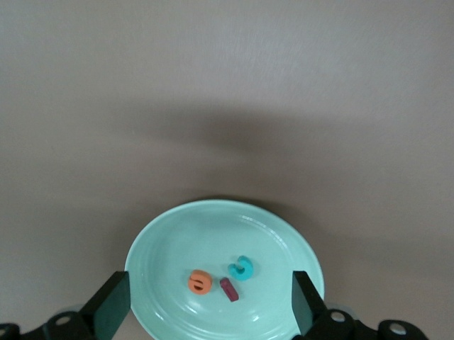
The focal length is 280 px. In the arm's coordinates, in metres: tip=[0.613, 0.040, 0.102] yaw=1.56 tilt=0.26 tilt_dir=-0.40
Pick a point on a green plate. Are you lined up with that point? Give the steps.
Green plate: at (203, 235)
Where the gripper would land: (228, 206)
Offset right in the image ≈ -0.026 m
Offset up in the image ≈ -0.035 m
Image right, in the arm's axes = (cos(yaw), sin(yaw)) = (cos(1.56), sin(1.56)) = (0.011, 1.000)
Image up, in the arm's axes = (-sin(yaw), cos(yaw)) = (-1.000, 0.011)
Move = offset right × image right + offset up × image up = -0.026 × (0.011, 1.000) + (-0.035) × (-1.000, 0.011) = (0.035, -0.026) m
New position = tip + move = (0.613, 0.040) + (0.035, -0.026) = (0.648, 0.014) m
Length of the move = √(0.035² + (-0.026)²) = 0.044 m
Lined up (within 0.02 m)? 0.044 ≥ 0.02, so no
